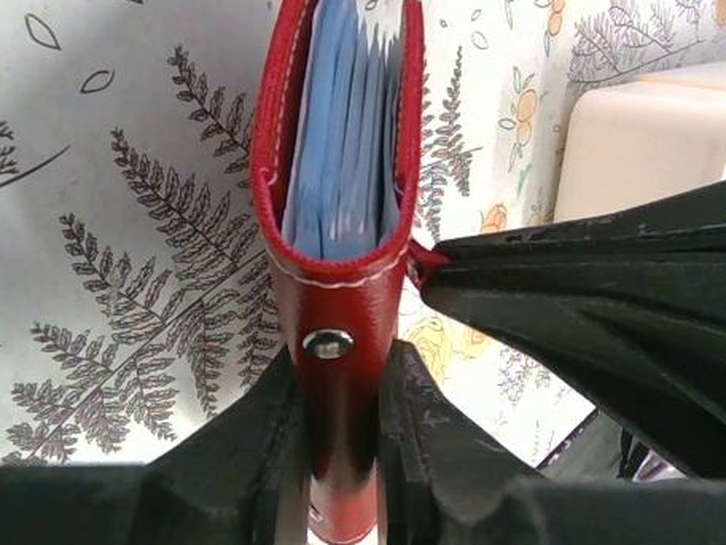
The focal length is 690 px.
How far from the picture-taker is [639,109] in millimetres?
237

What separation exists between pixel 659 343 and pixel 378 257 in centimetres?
7.4

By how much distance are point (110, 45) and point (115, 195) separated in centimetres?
2.7

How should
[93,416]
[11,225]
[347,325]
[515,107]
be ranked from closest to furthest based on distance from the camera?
[347,325] < [11,225] < [93,416] < [515,107]

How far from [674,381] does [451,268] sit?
0.158 ft

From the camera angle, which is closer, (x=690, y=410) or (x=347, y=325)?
(x=347, y=325)

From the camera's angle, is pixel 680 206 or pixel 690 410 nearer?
pixel 680 206

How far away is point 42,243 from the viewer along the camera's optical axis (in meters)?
0.121

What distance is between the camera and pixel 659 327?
0.127 m

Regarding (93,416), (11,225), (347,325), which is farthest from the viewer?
(93,416)

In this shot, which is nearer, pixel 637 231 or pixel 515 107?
pixel 637 231

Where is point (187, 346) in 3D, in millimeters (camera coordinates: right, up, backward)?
(-40, -17, -153)

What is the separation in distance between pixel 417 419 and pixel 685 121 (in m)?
0.177

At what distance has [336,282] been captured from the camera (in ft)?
0.273

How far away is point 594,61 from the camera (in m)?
0.266

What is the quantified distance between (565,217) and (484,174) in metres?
0.056

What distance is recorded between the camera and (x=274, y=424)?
9.3 centimetres

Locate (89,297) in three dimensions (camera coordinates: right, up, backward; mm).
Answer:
(-53, -5, -131)

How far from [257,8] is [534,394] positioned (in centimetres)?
23.9

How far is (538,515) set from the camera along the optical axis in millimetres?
32

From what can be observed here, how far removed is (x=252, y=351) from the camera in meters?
0.170

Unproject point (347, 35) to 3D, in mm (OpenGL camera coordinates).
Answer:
(-3, 39, -112)

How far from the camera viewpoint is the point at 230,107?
143mm
